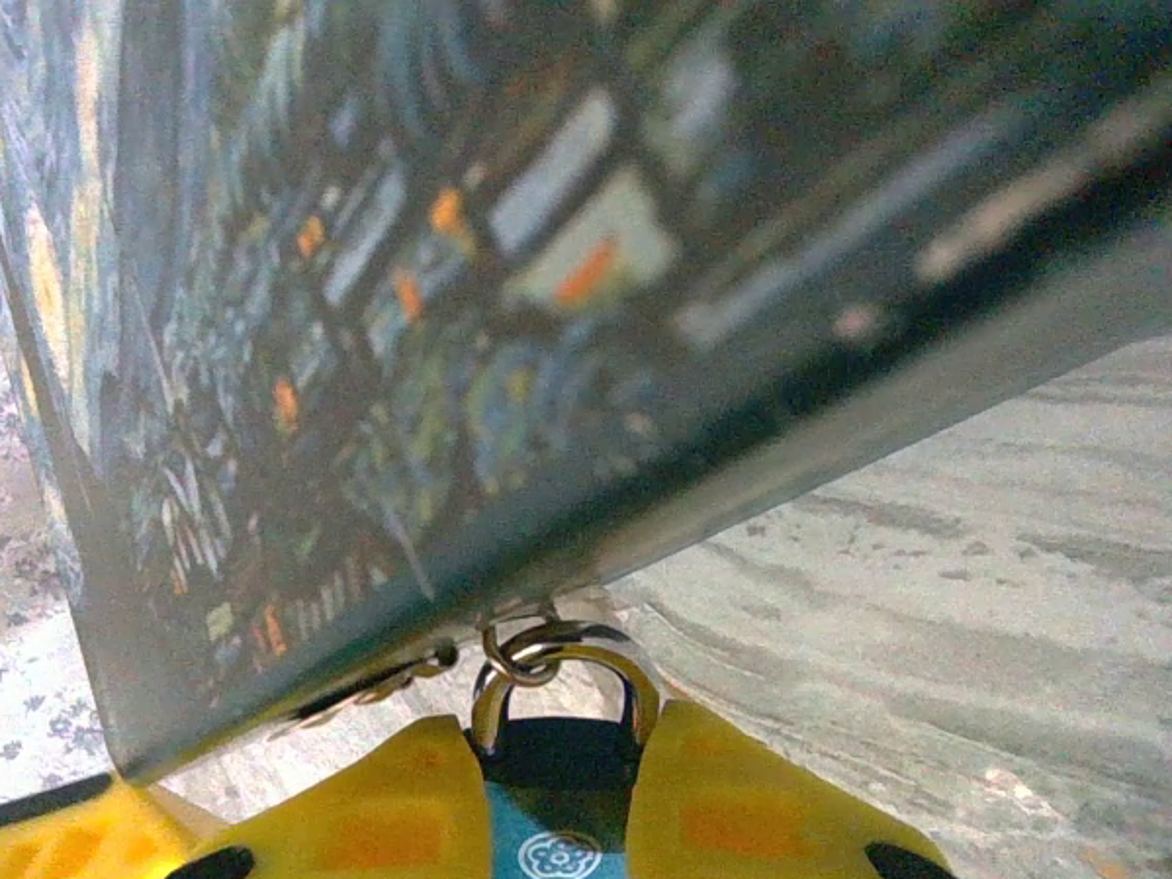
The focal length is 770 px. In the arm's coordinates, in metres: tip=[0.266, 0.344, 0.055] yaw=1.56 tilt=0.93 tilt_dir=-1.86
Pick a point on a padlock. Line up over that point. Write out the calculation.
Padlock: at (556, 862)
Going straight down, the gripper lands at: (557, 760)
Error right in the image ≈ 0.003 m
Error up in the image ≈ -0.011 m
Image right, in the arm's axes = (cos(yaw), sin(yaw)) = (cos(1.56), sin(1.56)) = (0.011, 1.000)
Image up, in the arm's axes = (-sin(yaw), cos(yaw)) = (-1.000, 0.011)
Move = error right · image right + error up · image up = 0.003 · (0.011, 1.000) + (-0.011) · (-1.000, 0.011) = (0.011, 0.003) m
New position = tip + move = (0.266, 0.344) + (0.011, 0.003) = (0.277, 0.347) m
Distance to move = √(0.011² + 0.003²) = 0.011 m
Lined up to begin with (within 0.02 m)? 0.011 < 0.02, so yes
